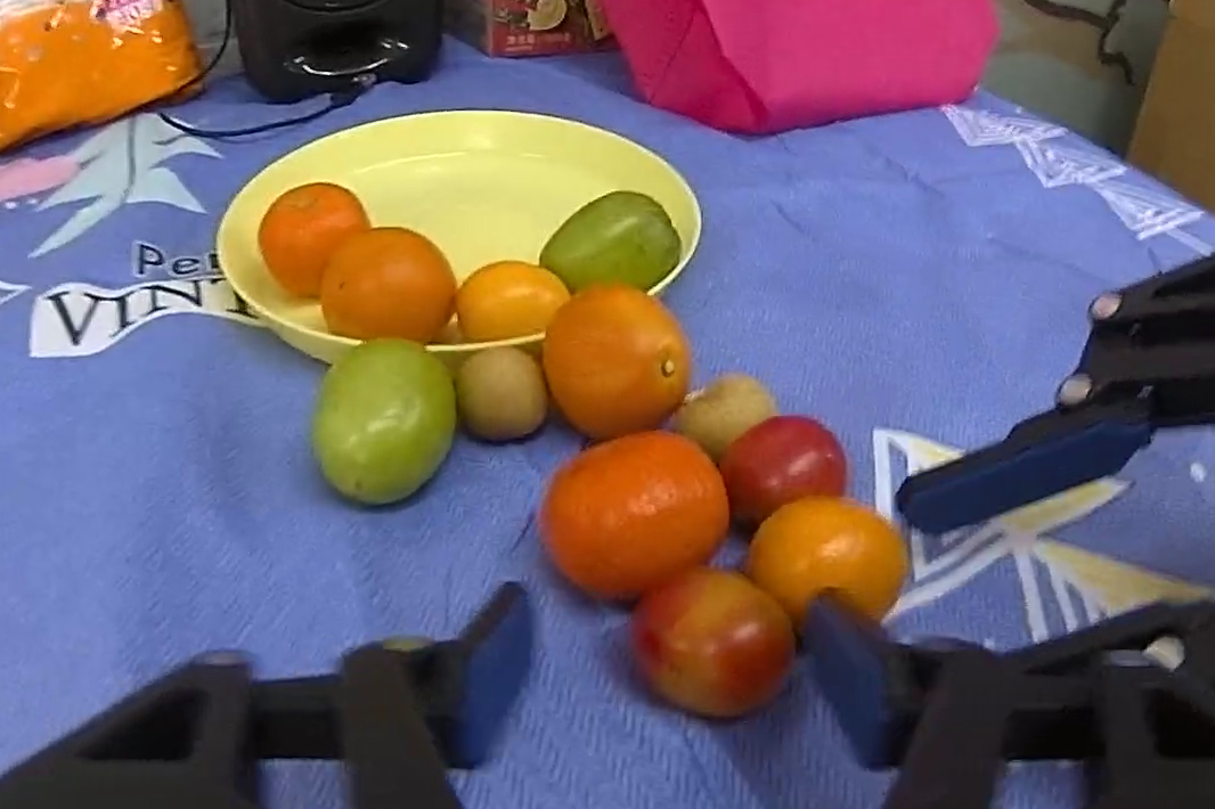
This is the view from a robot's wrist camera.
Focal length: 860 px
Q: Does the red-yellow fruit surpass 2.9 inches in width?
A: Nope
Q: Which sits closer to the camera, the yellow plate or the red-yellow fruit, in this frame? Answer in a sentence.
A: When the yellow plate and the red-yellow fruit are compared by distance to the camera, the closer is the red-yellow fruit.
